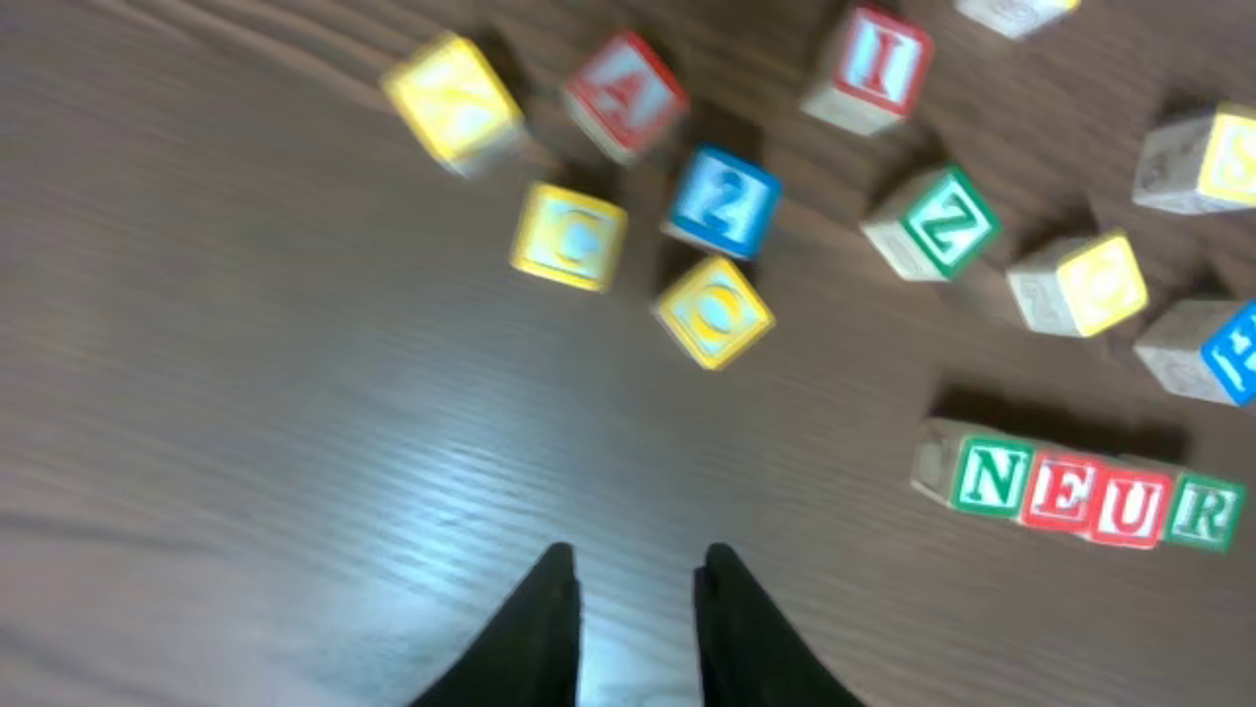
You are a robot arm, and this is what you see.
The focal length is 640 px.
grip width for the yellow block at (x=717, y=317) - 1.2 inches
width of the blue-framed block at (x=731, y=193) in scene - 1.3 inches
